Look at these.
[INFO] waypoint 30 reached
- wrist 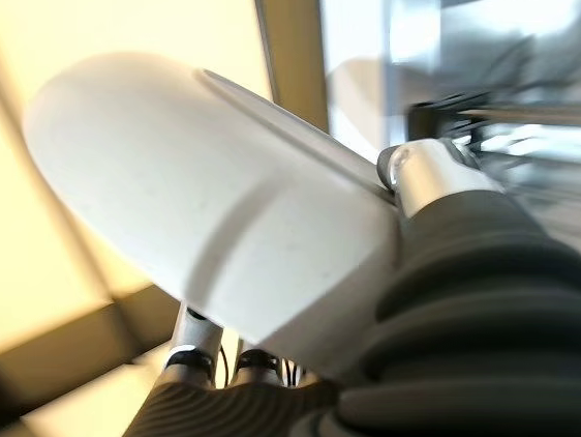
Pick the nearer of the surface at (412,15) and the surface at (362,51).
The surface at (412,15)
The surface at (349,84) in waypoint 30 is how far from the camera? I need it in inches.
About 13 in
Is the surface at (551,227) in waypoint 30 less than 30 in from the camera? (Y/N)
Y
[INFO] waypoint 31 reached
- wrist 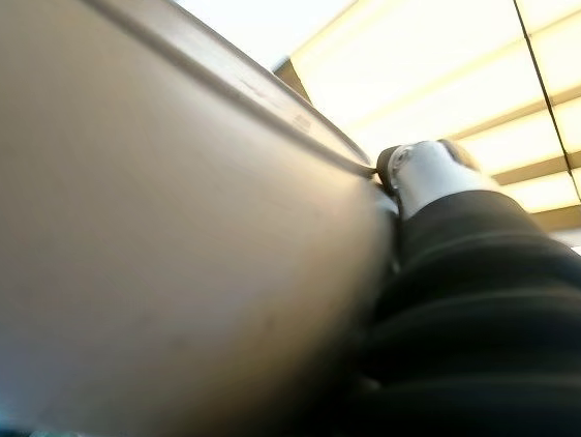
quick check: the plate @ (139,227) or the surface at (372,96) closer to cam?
The plate @ (139,227)
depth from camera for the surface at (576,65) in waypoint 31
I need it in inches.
About 25 in
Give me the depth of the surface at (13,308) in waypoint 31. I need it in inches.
About 2 in
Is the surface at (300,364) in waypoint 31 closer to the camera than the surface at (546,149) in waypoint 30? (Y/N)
Y
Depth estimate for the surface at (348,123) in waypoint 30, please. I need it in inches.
About 14 in
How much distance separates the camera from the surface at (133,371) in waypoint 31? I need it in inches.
About 2 in
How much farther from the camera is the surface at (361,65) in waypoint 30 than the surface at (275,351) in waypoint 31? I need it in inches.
10 in
